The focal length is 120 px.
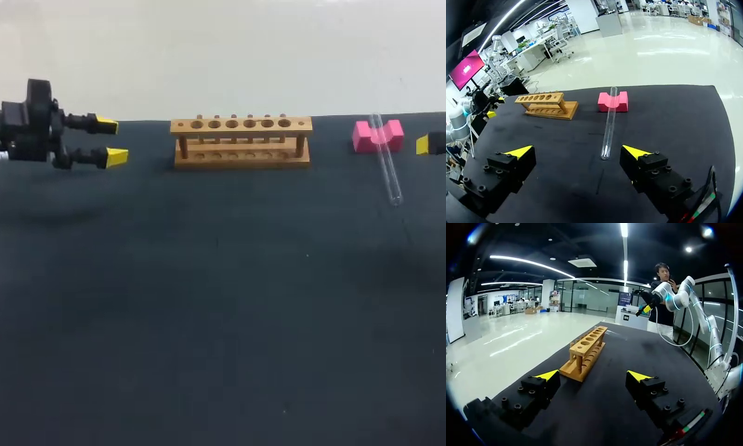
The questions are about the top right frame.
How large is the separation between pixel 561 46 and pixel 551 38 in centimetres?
82.5

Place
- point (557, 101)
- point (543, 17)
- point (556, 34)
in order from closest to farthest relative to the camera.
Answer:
1. point (557, 101)
2. point (556, 34)
3. point (543, 17)

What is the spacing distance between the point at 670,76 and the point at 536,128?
181.3 cm

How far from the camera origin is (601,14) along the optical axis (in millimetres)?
2997

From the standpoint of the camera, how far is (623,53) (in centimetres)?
221.5

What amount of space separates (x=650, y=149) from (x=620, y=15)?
6144 mm

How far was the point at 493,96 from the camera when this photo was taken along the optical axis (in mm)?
420

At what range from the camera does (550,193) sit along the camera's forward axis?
0.732ft

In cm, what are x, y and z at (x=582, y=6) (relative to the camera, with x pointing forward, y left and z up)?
(325.6, 32.4, 406.0)

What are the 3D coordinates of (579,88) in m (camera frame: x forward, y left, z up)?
(1.868, 0.236, 0.373)

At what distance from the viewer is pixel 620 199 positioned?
0.19 meters

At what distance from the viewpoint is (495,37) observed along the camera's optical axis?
1551 millimetres

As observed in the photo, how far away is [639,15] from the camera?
397.6 centimetres

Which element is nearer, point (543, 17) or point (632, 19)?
point (632, 19)

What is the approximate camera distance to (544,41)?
9.316 ft

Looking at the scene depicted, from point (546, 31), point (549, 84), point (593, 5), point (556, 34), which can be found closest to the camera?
point (549, 84)

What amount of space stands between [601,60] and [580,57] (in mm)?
731

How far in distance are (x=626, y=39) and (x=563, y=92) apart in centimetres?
308.5

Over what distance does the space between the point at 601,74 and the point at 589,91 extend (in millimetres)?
1613

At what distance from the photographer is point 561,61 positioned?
9.666 feet

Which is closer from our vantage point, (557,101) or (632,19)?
(557,101)

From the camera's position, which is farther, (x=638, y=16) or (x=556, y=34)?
(x=638, y=16)

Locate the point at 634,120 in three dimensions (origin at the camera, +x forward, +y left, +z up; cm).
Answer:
(29.7, -10.3, -2.5)
